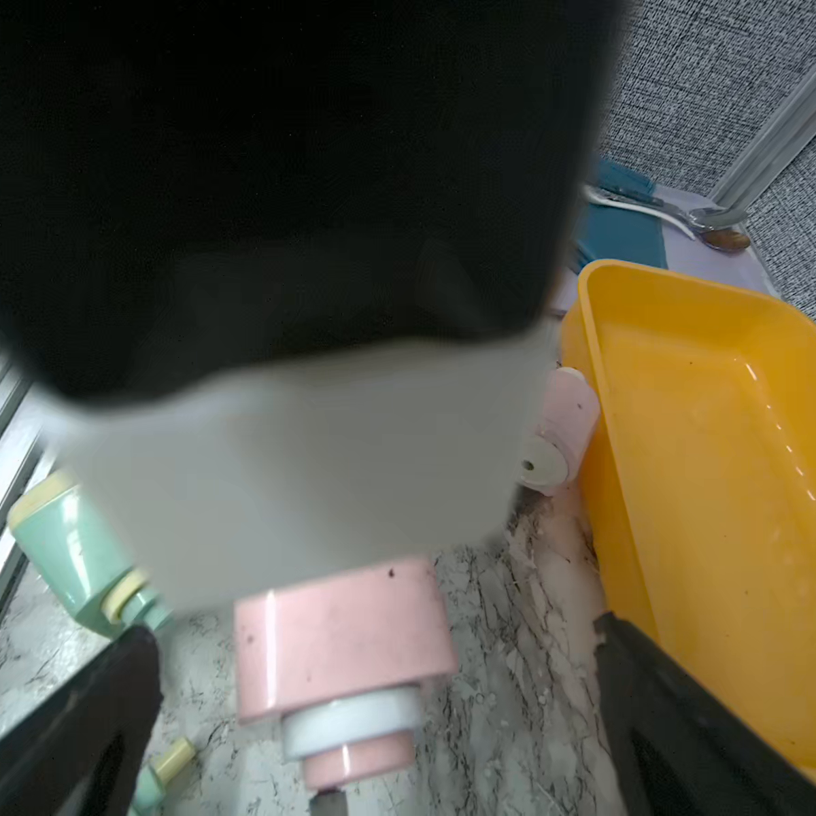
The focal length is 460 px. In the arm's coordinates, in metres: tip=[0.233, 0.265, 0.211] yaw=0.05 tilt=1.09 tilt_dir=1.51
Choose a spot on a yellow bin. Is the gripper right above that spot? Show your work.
Yellow bin: pixel (780, 553)
Spot straight below the gripper: (299, 710)
Offset right in the image ≈ 0.384 m
Offset up in the image ≈ 0.111 m
Image right, in the arm's axes = (cos(yaw), sin(yaw)) = (cos(0.05), sin(0.05)) = (0.999, 0.050)
Image up, in the arm's axes = (-sin(yaw), cos(yaw)) = (-0.050, 0.999)
Move = offset right · image right + offset up · image up = 0.384 · (0.999, 0.050) + 0.111 · (-0.050, 0.999) = (0.378, 0.130) m
Target = tip + move = (0.233, 0.265) + (0.378, 0.130) = (0.611, 0.395) m
Length of the move = √(0.378² + 0.130²) = 0.400 m
Lined up (within 0.02 m)? 0.400 ≥ 0.02, so no
